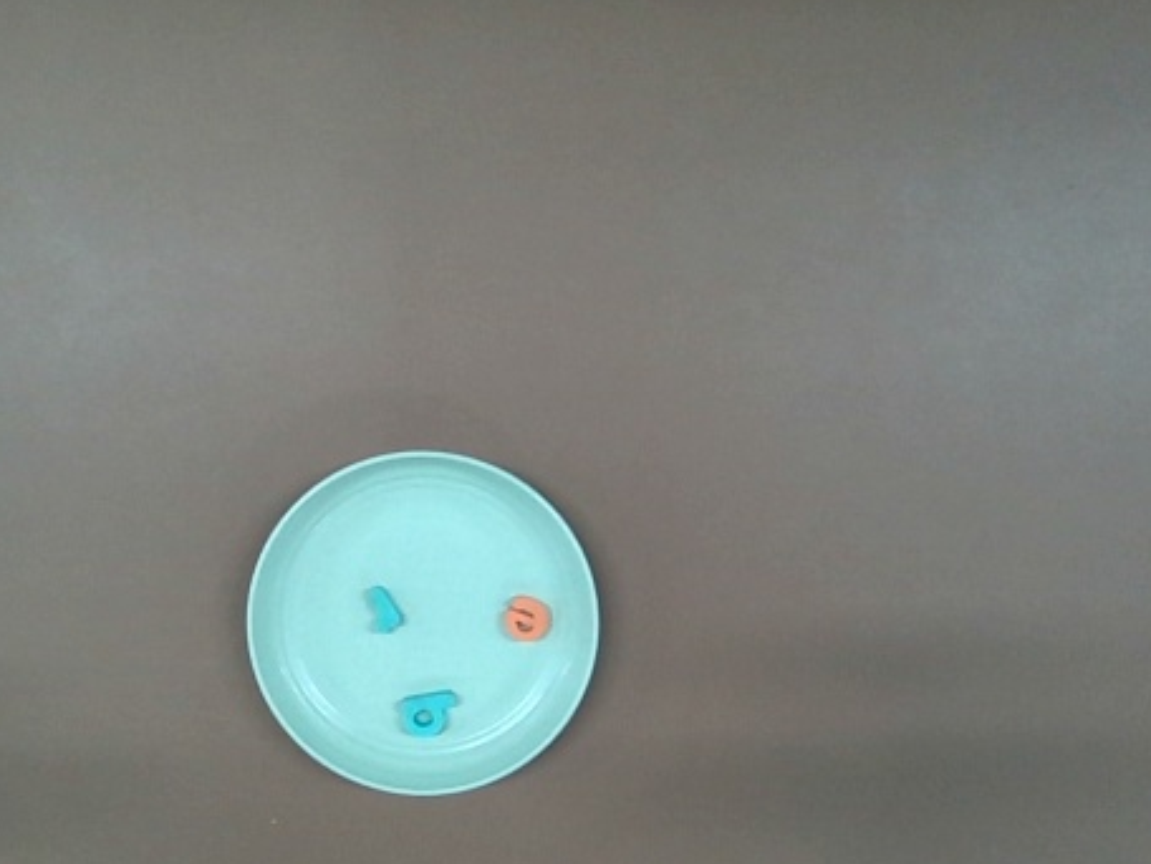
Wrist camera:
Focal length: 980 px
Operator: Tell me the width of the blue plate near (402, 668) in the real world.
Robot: I'd say 0.198 meters.
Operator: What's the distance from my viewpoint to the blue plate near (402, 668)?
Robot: It's about 0.576 meters away.
